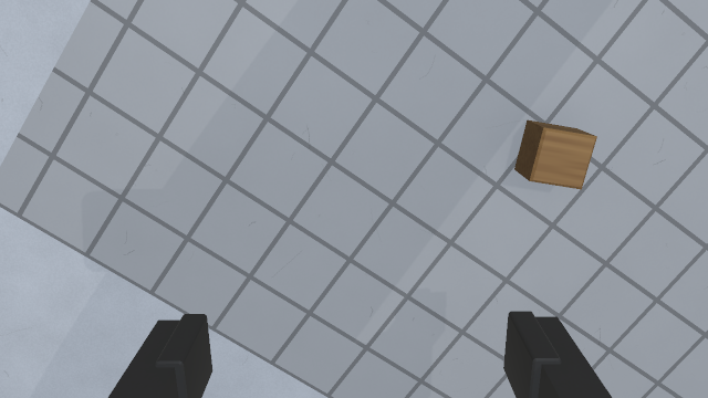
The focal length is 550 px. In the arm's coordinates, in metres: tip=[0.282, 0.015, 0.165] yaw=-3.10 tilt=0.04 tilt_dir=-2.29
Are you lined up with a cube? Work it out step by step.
Cube: at (554, 154)
Where the gripper would land: (352, 254)
Gap right in the image ≈ 0.073 m
Gap up in the image ≈ 0.046 m
Image right, in the arm's axes = (cos(yaw), sin(yaw)) = (cos(-3.10), sin(-3.10)) = (-0.999, -0.042)
Image up, in the arm's axes = (-sin(yaw), cos(yaw)) = (0.042, -0.999)
Move = gap right · image right + gap up · image up = 0.073 · (-0.999, -0.042) + 0.046 · (0.042, -0.999) = (-0.071, -0.049) m
Target = tip + move = (0.282, 0.015) + (-0.071, -0.049) = (0.211, -0.034) m
Distance to move = √((-0.071)² + (-0.049)²) = 0.086 m
Lined up (within 0.02 m)? 0.086 ≥ 0.02, so no
